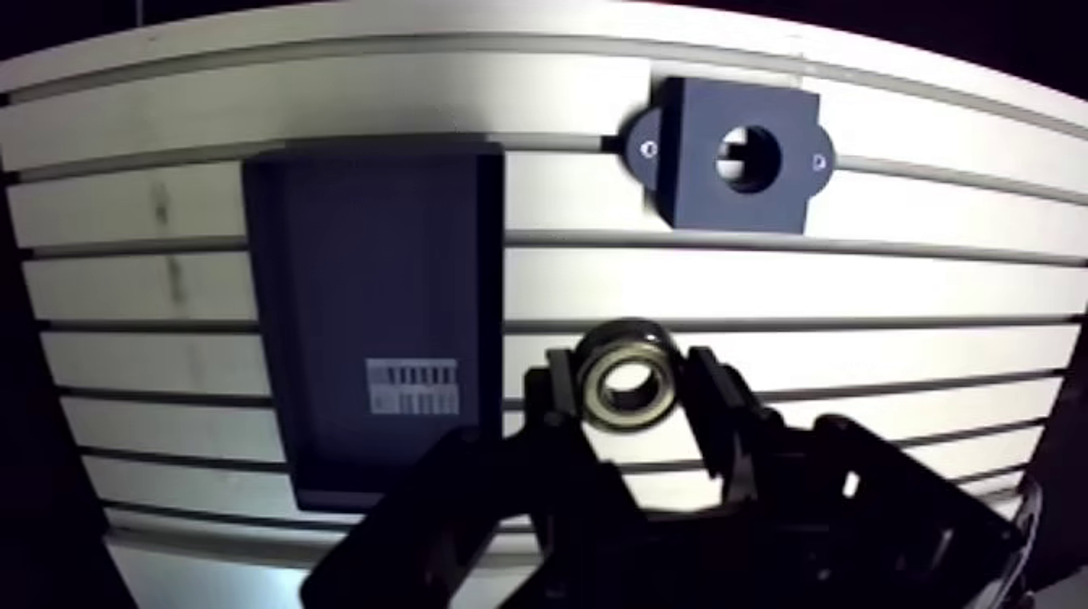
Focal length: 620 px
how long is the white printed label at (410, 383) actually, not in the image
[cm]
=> About 5.1cm
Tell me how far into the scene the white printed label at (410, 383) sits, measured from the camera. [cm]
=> About 34.2cm
